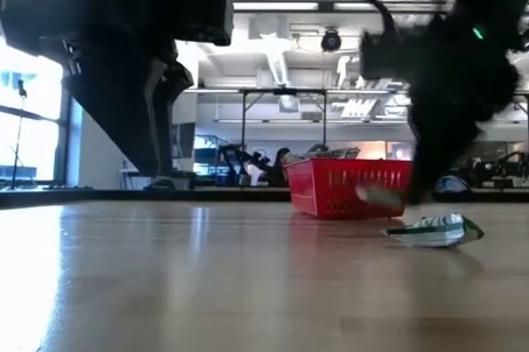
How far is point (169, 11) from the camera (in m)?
0.257
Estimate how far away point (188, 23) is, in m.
0.270
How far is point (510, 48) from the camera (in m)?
0.285
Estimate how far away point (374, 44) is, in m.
0.282
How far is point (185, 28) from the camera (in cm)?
28.0
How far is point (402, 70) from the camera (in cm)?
31.0
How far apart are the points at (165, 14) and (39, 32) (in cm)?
8.8
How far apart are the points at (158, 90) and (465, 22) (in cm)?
23.9
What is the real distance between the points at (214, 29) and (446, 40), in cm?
16.1
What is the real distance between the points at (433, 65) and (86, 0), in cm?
18.4
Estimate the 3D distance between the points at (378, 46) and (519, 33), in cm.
10.0
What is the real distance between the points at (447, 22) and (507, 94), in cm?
10.3
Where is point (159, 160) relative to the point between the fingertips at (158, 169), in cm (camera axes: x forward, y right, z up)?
1.6, -0.5, 0.6
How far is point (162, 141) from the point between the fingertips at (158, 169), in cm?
2.7
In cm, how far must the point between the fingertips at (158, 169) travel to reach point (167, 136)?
3.0
